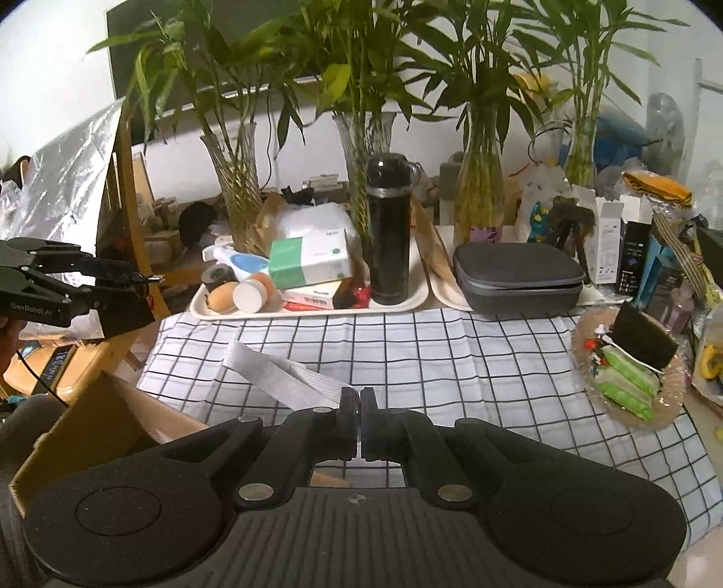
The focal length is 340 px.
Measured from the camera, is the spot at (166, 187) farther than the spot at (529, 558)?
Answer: Yes.
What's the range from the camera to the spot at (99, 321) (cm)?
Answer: 55 cm.
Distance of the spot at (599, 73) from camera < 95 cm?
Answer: Yes.
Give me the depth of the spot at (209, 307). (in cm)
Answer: 57 cm.
